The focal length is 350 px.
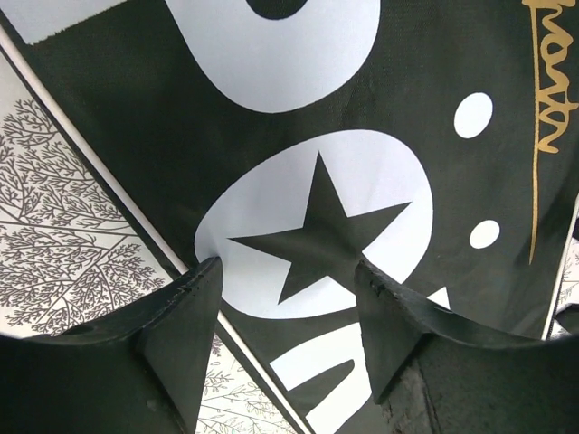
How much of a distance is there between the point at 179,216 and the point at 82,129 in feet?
0.141

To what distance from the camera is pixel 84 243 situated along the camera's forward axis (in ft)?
0.453

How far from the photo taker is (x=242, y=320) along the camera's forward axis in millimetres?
169

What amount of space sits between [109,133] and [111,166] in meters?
0.012

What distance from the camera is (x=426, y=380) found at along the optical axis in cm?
7.0

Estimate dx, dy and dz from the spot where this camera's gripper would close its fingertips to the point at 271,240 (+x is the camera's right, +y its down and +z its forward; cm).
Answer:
(-0.6, -1.1, -0.4)

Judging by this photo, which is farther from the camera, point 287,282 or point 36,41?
point 287,282

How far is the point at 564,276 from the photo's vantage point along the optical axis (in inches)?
11.52

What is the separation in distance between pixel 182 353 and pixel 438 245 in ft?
0.410

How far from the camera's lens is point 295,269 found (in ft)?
0.511

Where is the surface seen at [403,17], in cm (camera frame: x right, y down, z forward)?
(3.7, -6.7, 11.6)

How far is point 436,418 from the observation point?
69 mm

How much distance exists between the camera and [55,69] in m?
0.105

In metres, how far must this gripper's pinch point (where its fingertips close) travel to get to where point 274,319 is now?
0.038

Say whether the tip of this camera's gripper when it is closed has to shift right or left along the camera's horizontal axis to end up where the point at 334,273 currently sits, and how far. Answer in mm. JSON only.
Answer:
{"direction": "right", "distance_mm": 22}

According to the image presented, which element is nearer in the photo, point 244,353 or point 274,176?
point 274,176

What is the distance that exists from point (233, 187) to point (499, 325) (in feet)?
0.611

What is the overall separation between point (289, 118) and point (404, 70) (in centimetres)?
4.5

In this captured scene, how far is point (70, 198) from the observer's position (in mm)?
130

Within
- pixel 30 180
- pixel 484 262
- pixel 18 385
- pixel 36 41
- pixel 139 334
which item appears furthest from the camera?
pixel 484 262

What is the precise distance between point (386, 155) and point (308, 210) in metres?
0.037

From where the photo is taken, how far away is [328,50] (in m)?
0.114

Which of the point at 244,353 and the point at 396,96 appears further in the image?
the point at 244,353

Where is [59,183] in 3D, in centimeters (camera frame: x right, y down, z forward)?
(-8.4, -1.4, 12.6)

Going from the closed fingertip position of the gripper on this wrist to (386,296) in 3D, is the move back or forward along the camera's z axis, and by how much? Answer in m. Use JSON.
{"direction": "back", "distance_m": 0.049}

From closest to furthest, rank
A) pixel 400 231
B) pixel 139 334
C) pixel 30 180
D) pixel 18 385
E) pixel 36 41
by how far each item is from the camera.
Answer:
pixel 18 385 → pixel 139 334 → pixel 36 41 → pixel 30 180 → pixel 400 231

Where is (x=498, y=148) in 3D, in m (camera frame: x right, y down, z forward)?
(0.090, -0.031, 0.152)
